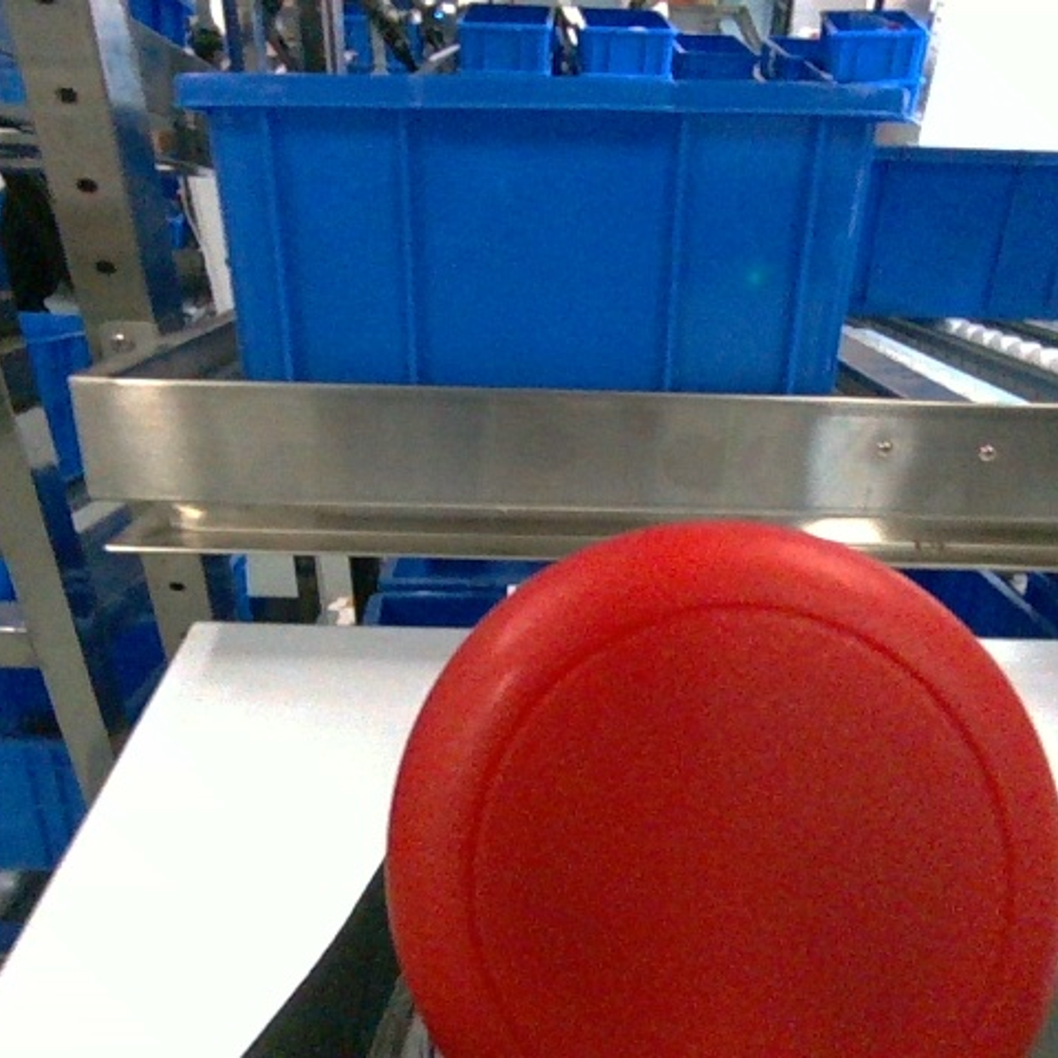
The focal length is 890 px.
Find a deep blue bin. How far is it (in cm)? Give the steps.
Pixel: (571, 232)
Endpoints: (226, 224), (857, 239)
Apparent size = sqrt((857 - 226)^2 + (239 - 224)^2) = 631 px
Physical size: about 32.0 cm
Depth = focal length * physical size / apparent size = 890 * 32.0 / 631 = 45.1 cm
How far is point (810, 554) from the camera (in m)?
0.071
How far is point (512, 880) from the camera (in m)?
0.068
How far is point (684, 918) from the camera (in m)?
0.069
